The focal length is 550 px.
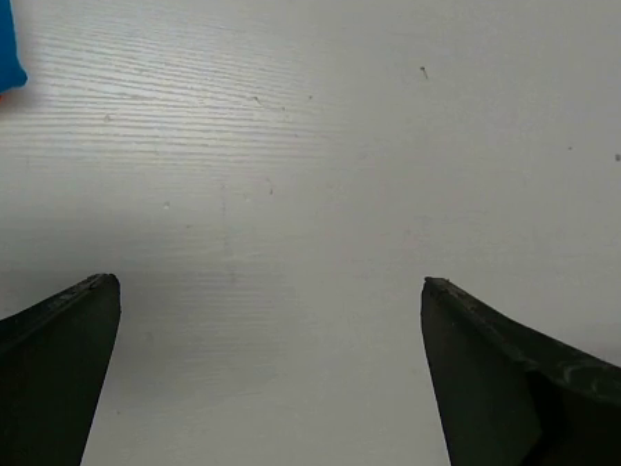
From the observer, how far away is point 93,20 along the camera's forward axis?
0.988 feet

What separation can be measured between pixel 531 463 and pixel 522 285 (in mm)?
388

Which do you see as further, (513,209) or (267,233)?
(513,209)

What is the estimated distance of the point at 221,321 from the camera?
0.354 metres

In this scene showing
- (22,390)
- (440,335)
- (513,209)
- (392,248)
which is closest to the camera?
(22,390)

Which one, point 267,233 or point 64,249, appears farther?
point 267,233

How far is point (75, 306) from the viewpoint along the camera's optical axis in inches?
4.70

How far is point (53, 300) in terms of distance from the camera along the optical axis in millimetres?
121

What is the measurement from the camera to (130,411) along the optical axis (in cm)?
34.0

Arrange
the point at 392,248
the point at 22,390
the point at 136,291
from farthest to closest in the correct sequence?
1. the point at 392,248
2. the point at 136,291
3. the point at 22,390

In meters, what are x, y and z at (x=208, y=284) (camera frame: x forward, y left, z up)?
(0.347, 0.066, -0.033)

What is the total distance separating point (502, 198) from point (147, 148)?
0.269 meters

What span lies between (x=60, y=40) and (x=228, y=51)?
3.83 inches

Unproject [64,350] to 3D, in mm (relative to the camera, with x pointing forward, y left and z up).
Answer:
(114, 53, -25)

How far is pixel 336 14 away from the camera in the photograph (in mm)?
356

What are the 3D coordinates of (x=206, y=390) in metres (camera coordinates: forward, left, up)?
(0.357, 0.069, -0.104)

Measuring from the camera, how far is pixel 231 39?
0.332 m

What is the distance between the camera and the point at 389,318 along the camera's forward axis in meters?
0.402

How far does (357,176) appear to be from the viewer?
377mm

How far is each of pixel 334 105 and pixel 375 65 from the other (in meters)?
0.041

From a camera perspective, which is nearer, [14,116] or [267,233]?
[14,116]

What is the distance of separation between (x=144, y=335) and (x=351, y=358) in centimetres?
14.9

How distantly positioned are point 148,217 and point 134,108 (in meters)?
0.066
